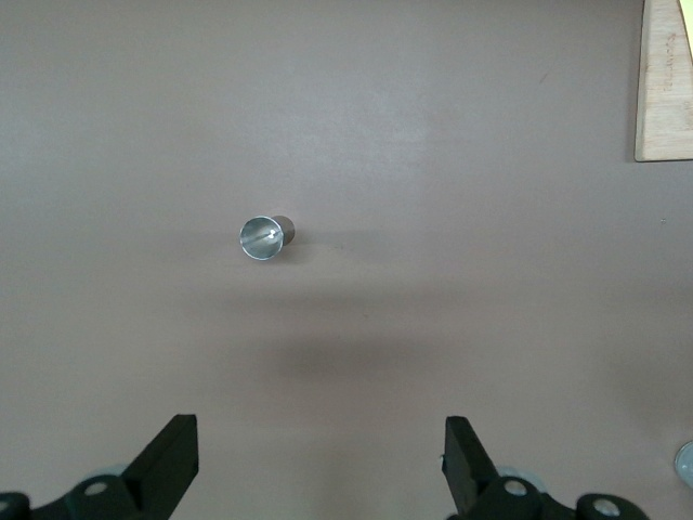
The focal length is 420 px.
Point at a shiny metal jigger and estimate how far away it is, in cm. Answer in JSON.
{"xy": [265, 235], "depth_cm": 47.0}
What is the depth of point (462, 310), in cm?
59.0
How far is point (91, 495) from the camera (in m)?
0.100
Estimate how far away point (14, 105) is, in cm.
55.3
